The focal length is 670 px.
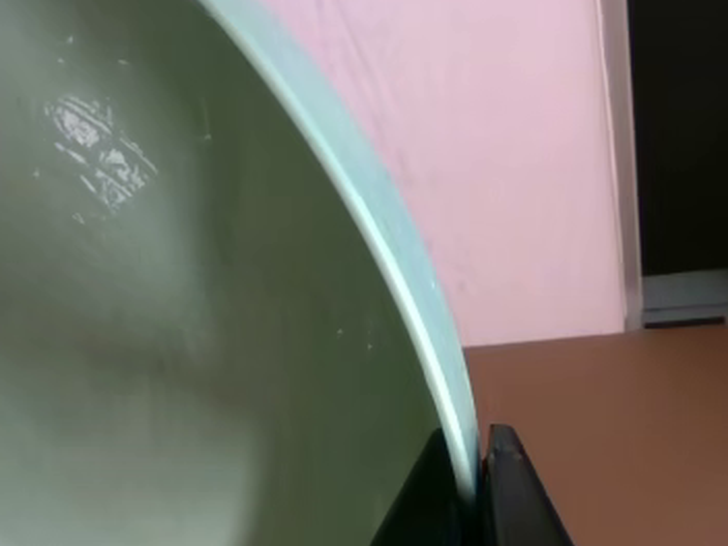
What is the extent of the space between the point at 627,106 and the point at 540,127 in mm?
82

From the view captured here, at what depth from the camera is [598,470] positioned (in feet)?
2.54

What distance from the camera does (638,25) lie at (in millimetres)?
523

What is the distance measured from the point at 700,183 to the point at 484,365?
1.280 ft

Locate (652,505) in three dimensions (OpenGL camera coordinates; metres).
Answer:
(0.323, -0.262, -0.726)

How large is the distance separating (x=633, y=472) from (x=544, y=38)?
511 millimetres

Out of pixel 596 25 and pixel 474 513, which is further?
pixel 596 25

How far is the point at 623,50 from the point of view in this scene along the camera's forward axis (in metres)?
0.54

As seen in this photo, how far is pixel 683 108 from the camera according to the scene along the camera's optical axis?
0.59 meters

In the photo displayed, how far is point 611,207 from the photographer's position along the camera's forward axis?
2.232ft

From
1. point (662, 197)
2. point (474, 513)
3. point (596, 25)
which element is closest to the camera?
point (474, 513)

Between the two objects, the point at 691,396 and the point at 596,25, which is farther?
the point at 691,396

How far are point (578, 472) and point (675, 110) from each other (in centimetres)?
43.5

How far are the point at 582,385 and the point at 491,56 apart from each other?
1.572 feet

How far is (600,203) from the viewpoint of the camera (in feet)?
2.22

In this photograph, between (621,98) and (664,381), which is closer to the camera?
(621,98)

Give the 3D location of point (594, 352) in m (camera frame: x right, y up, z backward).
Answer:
(0.309, -0.107, -0.873)

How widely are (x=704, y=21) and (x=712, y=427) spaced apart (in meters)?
0.48

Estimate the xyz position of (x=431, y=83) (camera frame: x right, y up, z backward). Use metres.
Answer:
(0.060, 0.167, -0.582)

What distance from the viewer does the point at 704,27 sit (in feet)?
1.69

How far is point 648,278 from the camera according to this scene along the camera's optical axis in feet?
2.64

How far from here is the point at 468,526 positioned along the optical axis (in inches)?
2.88

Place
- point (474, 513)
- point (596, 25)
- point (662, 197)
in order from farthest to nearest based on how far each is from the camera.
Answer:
point (662, 197) > point (596, 25) > point (474, 513)
